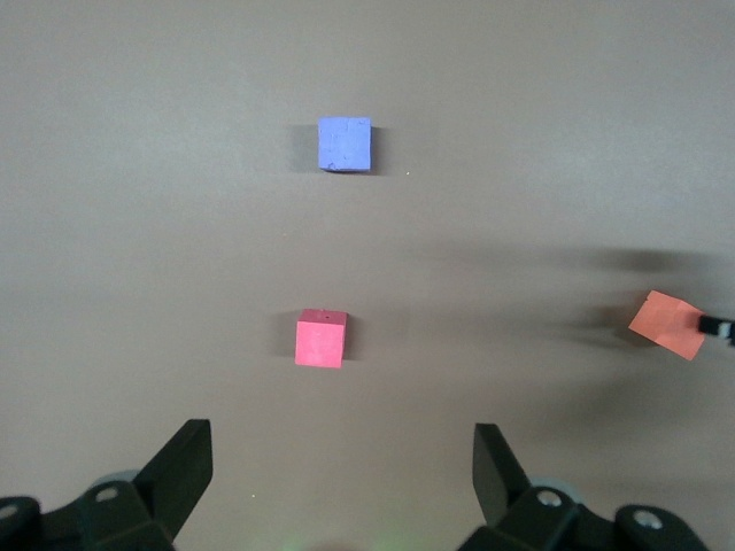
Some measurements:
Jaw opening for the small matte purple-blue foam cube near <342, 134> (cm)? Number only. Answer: 5.9
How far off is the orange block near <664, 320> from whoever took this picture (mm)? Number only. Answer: 575
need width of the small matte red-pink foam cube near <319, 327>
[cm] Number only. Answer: 6.0
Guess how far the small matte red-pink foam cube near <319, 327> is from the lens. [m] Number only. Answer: 0.568
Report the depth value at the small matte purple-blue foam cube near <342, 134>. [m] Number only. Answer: 0.519
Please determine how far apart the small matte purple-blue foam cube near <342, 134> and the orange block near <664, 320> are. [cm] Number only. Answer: 47.5
